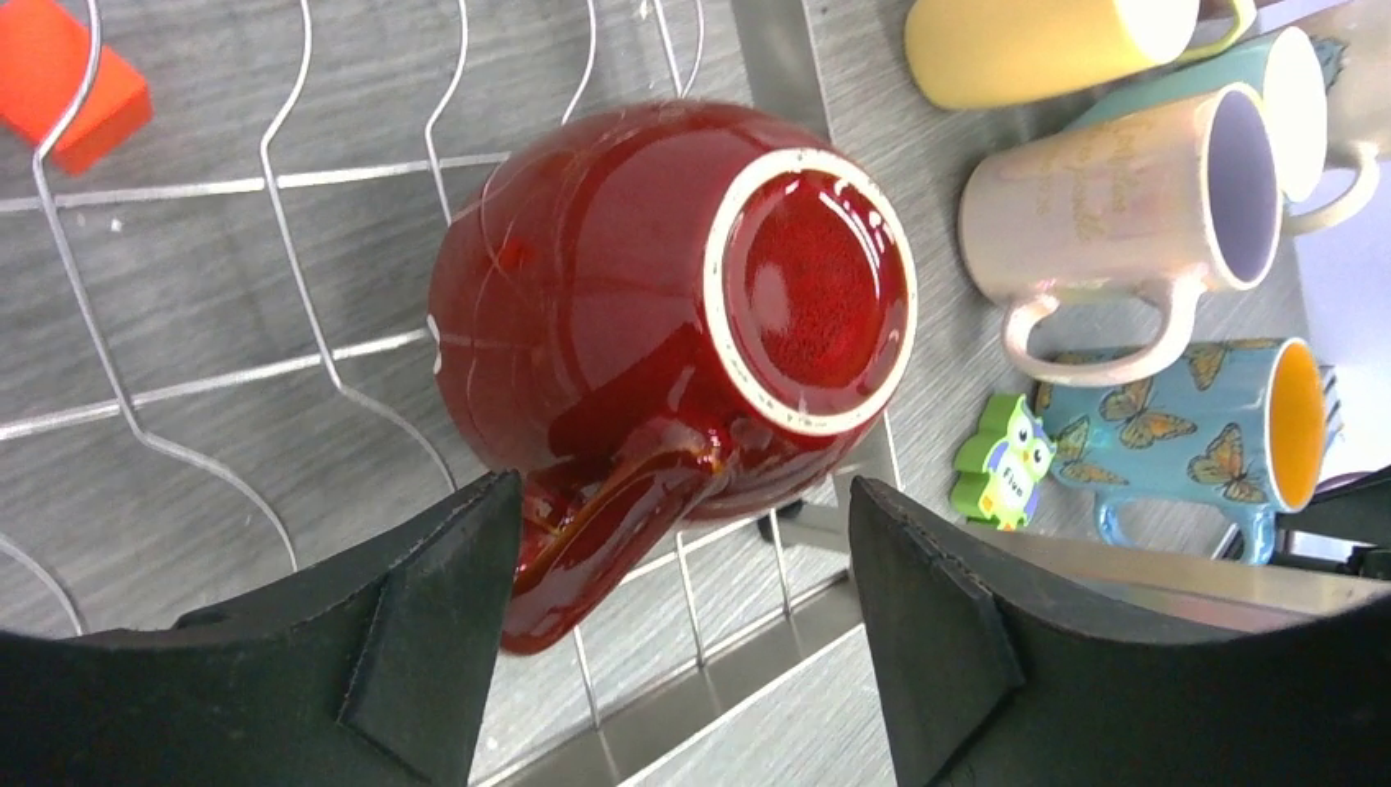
**Question:** If the gripper were directly over the red mug @ (x=673, y=287) but should be over the blue butterfly cup @ (x=1199, y=435), which way should it shift to correct the error, left or right?
**Answer:** Right

**Question:** At a constant speed, which of the blue butterfly cup @ (x=1199, y=435) or the red mug @ (x=673, y=287) would the camera reach later if heading straight for it?
**Answer:** The blue butterfly cup

**Question:** Knock the orange block @ (x=45, y=40) into the blue butterfly cup @ (x=1199, y=435): which way does the blue butterfly cup @ (x=1199, y=435) go on camera, right or left?
**Answer:** Right

**Question:** The green owl block @ (x=1006, y=451) would vanish from the frame earliest under a pan in which direction, right or left?
**Answer:** Left

**Question:** If this shot were printed on clear film and looked at from the back, would the orange block @ (x=45, y=40) appear on the left or right of the green owl block @ (x=1006, y=451)?
**Answer:** Right

**Question:** With one ping from a sonar on the camera, would it pick up the echo off the blue butterfly cup @ (x=1199, y=435) after the one off the orange block @ (x=45, y=40)?
**Answer:** Yes

